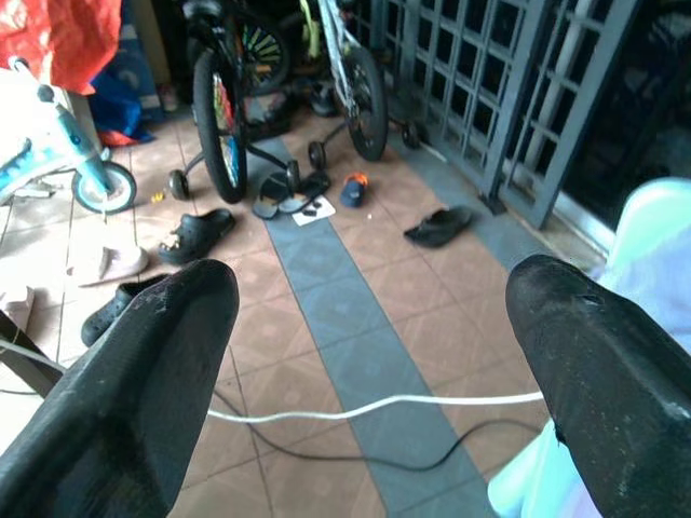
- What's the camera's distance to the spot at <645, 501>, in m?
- 0.063 m
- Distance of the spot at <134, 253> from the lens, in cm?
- 118.3 cm
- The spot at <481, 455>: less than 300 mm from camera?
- no
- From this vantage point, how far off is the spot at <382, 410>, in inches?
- 35.6 in
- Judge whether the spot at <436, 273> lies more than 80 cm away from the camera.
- yes
